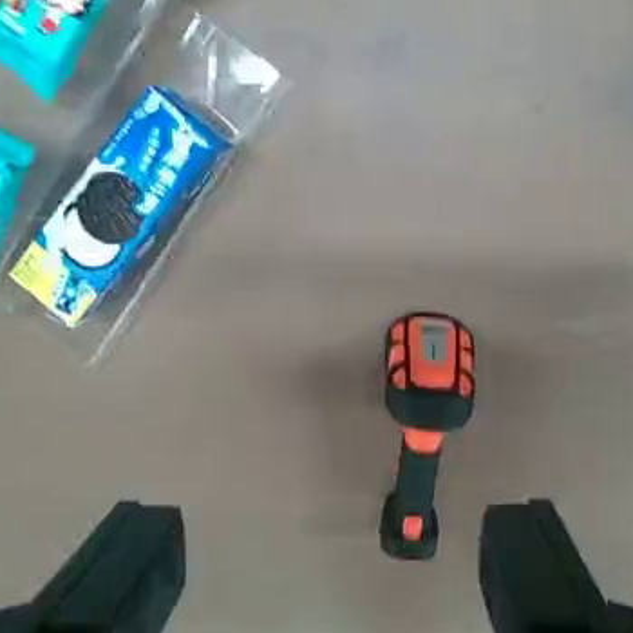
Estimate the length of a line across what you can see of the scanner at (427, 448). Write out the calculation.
Real size ≈ 20.0 cm
Endpoints: (424, 558), (431, 314)
Size in pixels = √((431 - 424)² + (558 - 314)²) = 244 px
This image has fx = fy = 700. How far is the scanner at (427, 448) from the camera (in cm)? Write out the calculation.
Distance = focal length × real size / size in pixels = 700 × 20.0 / 244 = 57.4 cm
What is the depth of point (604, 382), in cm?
61.3
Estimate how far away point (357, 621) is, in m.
0.67
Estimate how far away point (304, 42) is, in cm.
55.0
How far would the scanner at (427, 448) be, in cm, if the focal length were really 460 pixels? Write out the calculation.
Distance = focal length × real size / size in pixels = 460 × 20.0 / 244 = 37.7 cm
